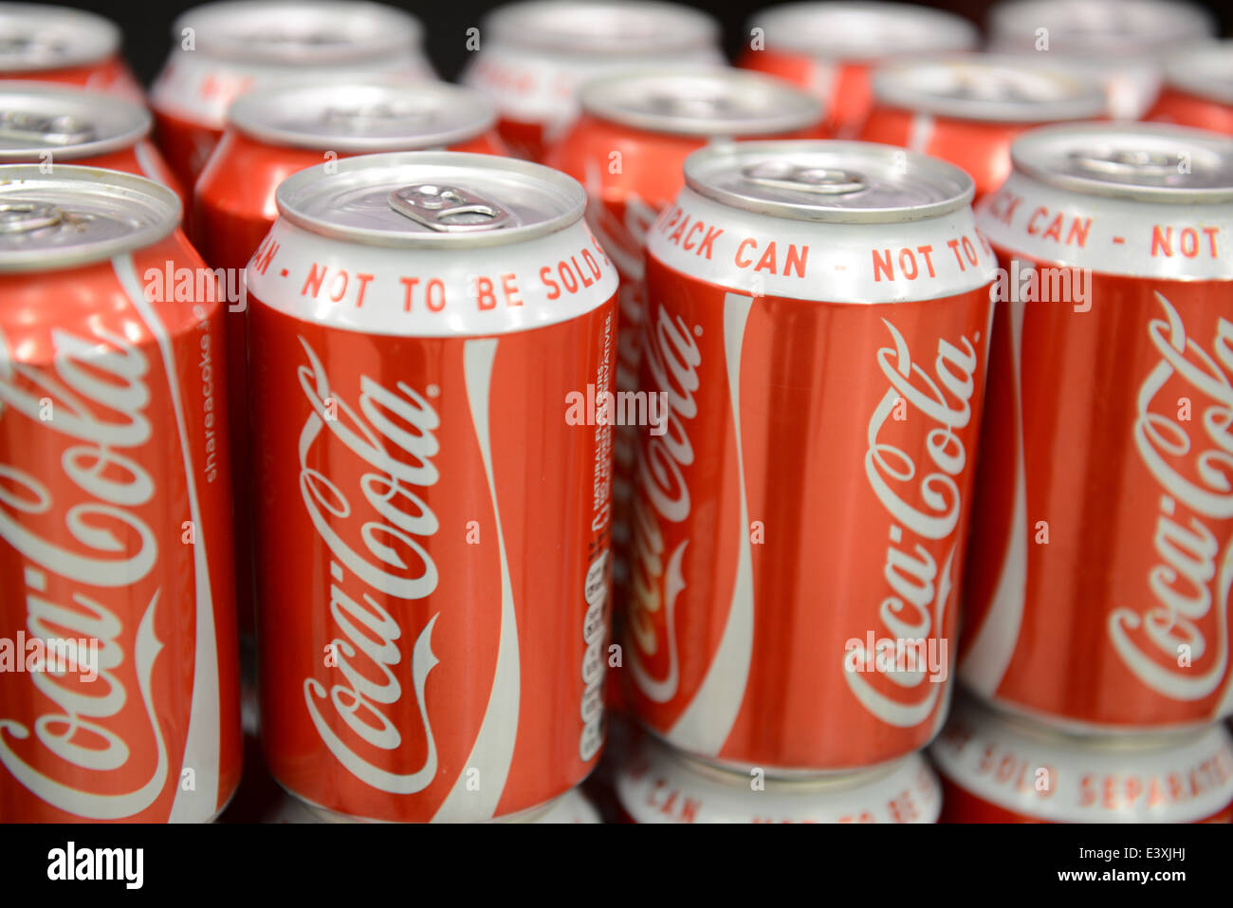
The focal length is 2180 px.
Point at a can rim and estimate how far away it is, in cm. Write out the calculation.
Location: (431, 238)
Edge pixels: (275, 198), (586, 201)
Size in pixels = √((586 − 275)² + (201 − 198)²) = 311 px
Real size ≈ 5.4 cm
Distance from the camera = focal length × real size ÷ size in pixels = 2180 × 5.4 ÷ 311 = 37.9 cm
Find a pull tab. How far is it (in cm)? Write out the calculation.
Location: (802, 177)
Edge pixels: (741, 172), (866, 185)
Size in pixels = √((866 − 741)² + (185 − 172)²) = 126 px
Real size ≈ 2.4 cm
Distance from the camera = focal length × real size ÷ size in pixels = 2180 × 2.4 ÷ 126 = 41.5 cm
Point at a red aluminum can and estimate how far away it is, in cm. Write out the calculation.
Location: (431, 488)
Edge pixels: (431, 152), (431, 818)
Size in pixels = 818 − 152 = 666 px
Real size ≈ 11.4 cm
Distance from the camera = focal length × real size ÷ size in pixels = 2180 × 11.4 ÷ 666 = 37.3 cm
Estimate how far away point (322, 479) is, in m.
0.368
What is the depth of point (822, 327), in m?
0.383
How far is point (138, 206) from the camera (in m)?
0.382
